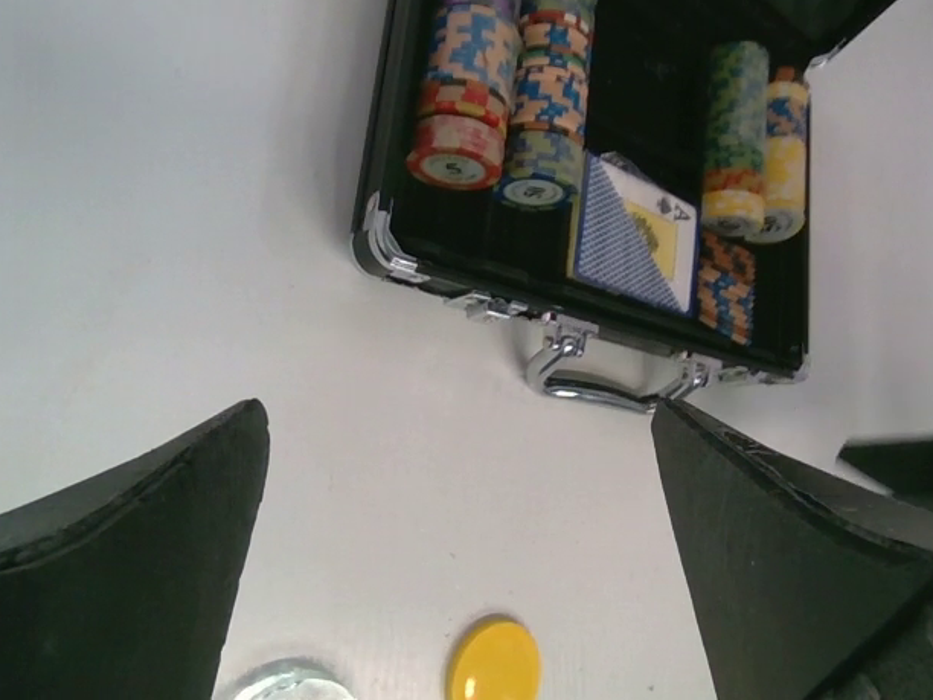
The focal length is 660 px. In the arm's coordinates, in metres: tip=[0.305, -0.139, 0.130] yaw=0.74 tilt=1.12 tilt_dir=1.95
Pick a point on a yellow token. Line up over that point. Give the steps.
Yellow token: at (494, 670)
Where the gripper would land: (276, 416)
Gap right in the image ≈ 0.102 m
Gap up in the image ≈ -0.115 m
Image right, in the arm's axes = (cos(yaw), sin(yaw)) = (cos(0.74), sin(0.74)) = (0.738, 0.674)
Image up, in the arm's axes = (-sin(yaw), cos(yaw)) = (-0.674, 0.738)
Move = gap right * image right + gap up * image up = 0.102 * (0.738, 0.674) + (-0.115) * (-0.674, 0.738) = (0.153, -0.016) m
Goal = tip + move = (0.305, -0.139) + (0.153, -0.016) = (0.458, -0.155) m
Length of the move = sqrt(0.153^2 + (-0.016)^2) = 0.154 m
Lined up already (within 0.02 m)? 0.154 >= 0.02, so no
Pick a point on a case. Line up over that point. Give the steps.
Case: at (476, 250)
Where the gripper would land: (276, 416)
Gap right in the image ≈ 0.076 m
Gap up in the image ≈ 0.070 m
Image right, in the arm's axes = (cos(yaw), sin(yaw)) = (cos(0.74), sin(0.74)) = (0.738, 0.674)
Image up, in the arm's axes = (-sin(yaw), cos(yaw)) = (-0.674, 0.738)
Move = gap right * image right + gap up * image up = 0.076 * (0.738, 0.674) + 0.070 * (-0.674, 0.738) = (0.009, 0.103) m
Goal = tip + move = (0.305, -0.139) + (0.009, 0.103) = (0.314, -0.036) m
Length of the move = sqrt(0.009^2 + 0.103^2) = 0.103 m
Lined up already (within 0.02 m)? 0.103 >= 0.02, so no
